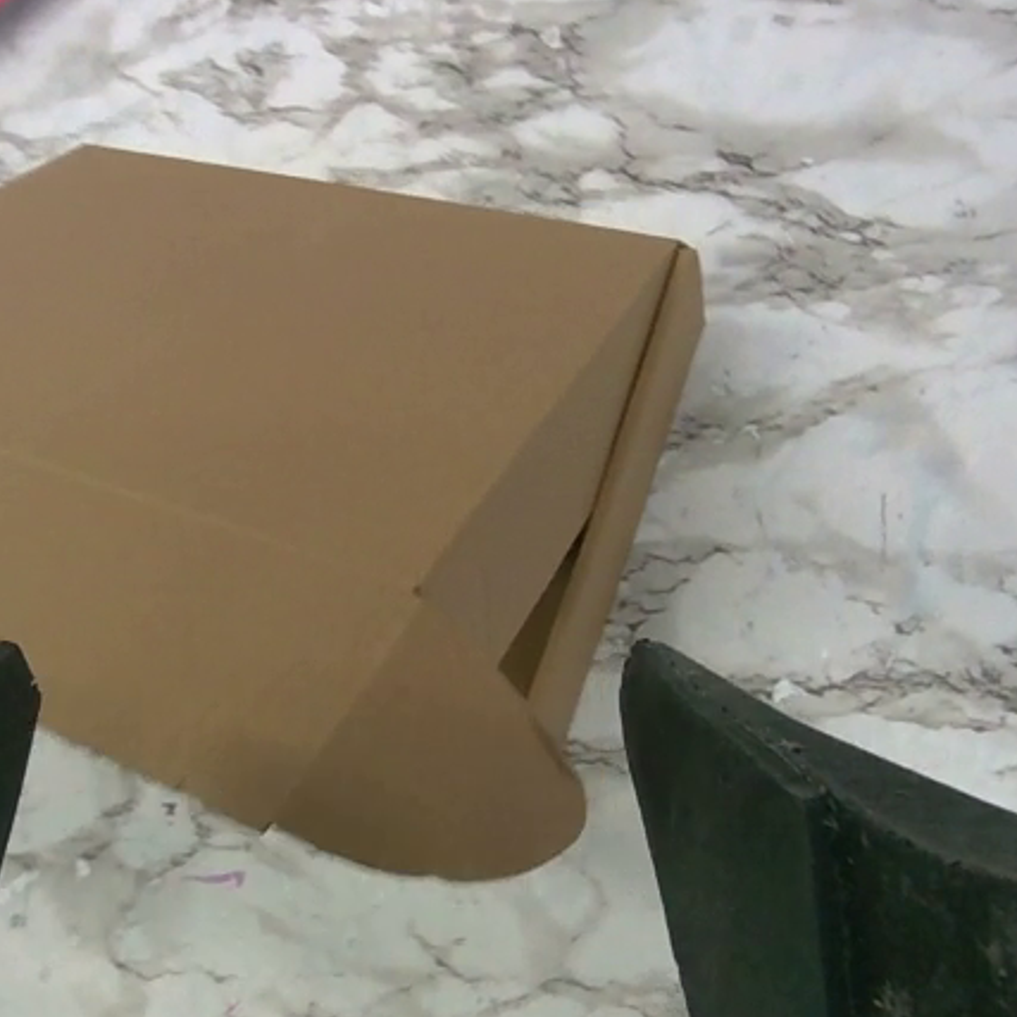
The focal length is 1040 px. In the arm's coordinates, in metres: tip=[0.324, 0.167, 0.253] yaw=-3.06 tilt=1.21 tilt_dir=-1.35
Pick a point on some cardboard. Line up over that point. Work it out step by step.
Cardboard: pixel (208, 429)
Going straight down, the gripper lands at: (421, 707)
Offset right in the picture ≈ -0.061 m
Offset up in the picture ≈ 0.075 m
Picture right, in the arm's axes = (cos(yaw), sin(yaw)) = (cos(-3.06), sin(-3.06)) = (-0.997, -0.082)
Picture up, in the arm's axes = (-sin(yaw), cos(yaw)) = (0.082, -0.997)
Move = offset right × picture right + offset up × picture up = -0.061 × (-0.997, -0.082) + 0.075 × (0.082, -0.997) = (0.067, -0.070) m
Goal = tip + move = (0.324, 0.167) + (0.067, -0.070) = (0.391, 0.097) m
Distance to move = √(0.067² + (-0.070)²) = 0.097 m
Lined up to begin with (within 0.02 m)? 0.097 ≥ 0.02, so no
